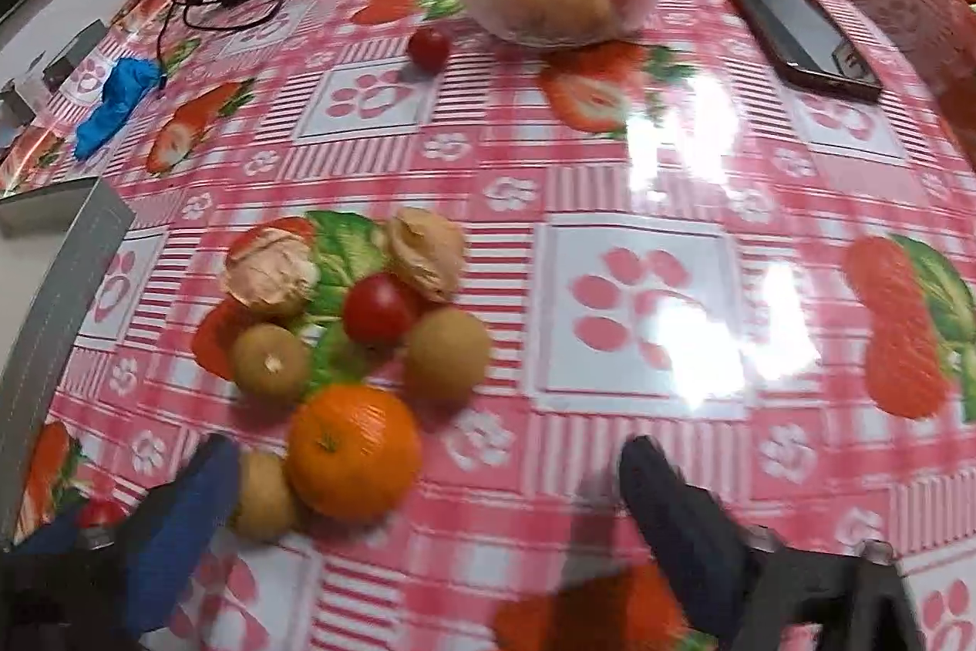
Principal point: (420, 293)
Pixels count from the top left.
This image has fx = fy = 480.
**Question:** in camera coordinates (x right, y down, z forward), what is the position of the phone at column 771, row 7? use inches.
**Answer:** 8.4, -7.3, 7.6

